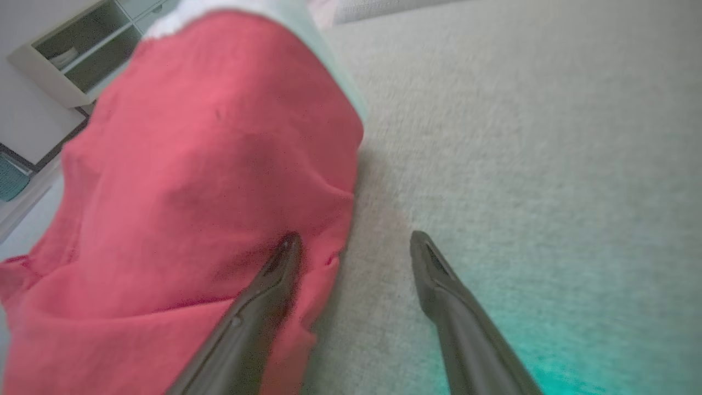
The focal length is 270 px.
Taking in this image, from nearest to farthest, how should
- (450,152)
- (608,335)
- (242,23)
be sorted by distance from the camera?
(608,335)
(242,23)
(450,152)

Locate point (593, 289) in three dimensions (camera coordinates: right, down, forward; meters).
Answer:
(0.072, 0.021, 0.078)

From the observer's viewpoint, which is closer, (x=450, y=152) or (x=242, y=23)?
(x=242, y=23)

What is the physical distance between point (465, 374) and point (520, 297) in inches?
1.48

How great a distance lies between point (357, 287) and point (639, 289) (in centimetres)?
8.7

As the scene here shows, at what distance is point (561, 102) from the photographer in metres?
0.118

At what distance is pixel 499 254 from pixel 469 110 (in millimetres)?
79

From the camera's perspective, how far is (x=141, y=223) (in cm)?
7.8

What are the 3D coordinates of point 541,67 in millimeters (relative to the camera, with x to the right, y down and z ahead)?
(98, -79, 136)

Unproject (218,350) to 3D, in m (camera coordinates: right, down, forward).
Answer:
(-0.031, 0.031, 0.062)

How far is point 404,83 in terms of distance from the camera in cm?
16.8

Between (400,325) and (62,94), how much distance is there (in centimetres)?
234.0

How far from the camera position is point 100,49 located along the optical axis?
1.547m

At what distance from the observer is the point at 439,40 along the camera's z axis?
0.187 metres

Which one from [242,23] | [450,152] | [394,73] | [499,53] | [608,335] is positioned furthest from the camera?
[394,73]

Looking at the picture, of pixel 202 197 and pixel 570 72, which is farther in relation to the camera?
pixel 570 72

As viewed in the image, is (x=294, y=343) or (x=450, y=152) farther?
(x=450, y=152)

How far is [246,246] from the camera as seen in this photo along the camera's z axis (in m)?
0.088

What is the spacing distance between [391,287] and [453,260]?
0.025m

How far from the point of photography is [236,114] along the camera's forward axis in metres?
0.083

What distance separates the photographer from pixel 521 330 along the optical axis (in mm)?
80

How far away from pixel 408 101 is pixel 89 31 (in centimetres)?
231.4

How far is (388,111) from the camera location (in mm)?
158
